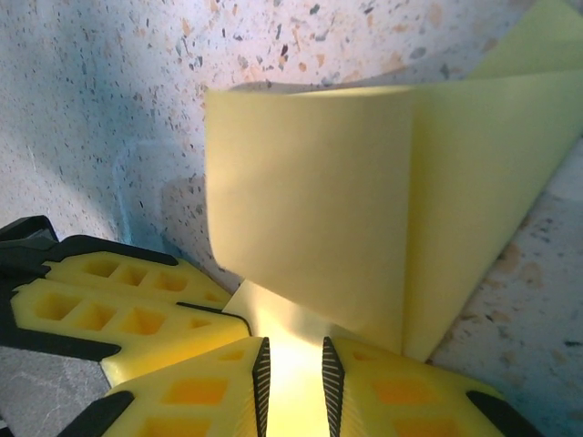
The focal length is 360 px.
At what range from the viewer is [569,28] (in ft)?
0.15

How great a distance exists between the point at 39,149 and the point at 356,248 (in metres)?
0.24

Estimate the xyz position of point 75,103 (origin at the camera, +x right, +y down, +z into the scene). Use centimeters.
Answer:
(-10.1, -5.5, 16.3)

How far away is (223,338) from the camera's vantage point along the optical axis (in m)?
0.10

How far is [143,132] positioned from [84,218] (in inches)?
4.20

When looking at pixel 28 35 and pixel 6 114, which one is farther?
pixel 6 114

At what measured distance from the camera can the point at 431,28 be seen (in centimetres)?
5.6

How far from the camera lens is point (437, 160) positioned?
58mm

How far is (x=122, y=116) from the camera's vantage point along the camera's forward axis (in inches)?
5.31

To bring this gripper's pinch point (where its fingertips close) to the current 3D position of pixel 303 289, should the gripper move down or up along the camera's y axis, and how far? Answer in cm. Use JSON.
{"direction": "up", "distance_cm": 1.8}

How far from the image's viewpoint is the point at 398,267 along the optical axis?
2.68 inches

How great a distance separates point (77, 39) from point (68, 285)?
10.2 centimetres

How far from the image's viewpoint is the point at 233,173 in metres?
0.09

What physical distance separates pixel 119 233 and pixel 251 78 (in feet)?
0.40

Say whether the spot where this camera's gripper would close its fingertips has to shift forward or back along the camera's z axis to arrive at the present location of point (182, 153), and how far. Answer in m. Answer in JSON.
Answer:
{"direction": "forward", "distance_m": 0.021}

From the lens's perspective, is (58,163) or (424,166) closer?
(424,166)

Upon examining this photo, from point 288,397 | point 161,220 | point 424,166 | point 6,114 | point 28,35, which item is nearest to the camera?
point 424,166

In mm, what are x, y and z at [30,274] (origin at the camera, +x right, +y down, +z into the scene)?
(-78, 16, 105)

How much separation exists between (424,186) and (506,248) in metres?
0.02

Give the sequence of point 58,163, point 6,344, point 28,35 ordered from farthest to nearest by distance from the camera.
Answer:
1. point 58,163
2. point 28,35
3. point 6,344

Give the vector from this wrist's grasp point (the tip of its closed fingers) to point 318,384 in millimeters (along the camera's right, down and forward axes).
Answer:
(6, 10, 5)

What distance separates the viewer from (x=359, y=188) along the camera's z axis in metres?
0.07

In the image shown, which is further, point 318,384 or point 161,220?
point 161,220

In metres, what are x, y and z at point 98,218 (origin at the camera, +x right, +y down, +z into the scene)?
(-0.102, -0.002, 0.187)

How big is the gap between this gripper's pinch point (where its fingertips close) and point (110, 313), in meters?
0.05

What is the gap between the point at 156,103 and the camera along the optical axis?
11.6 centimetres

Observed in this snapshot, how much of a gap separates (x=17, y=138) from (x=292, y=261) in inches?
10.73
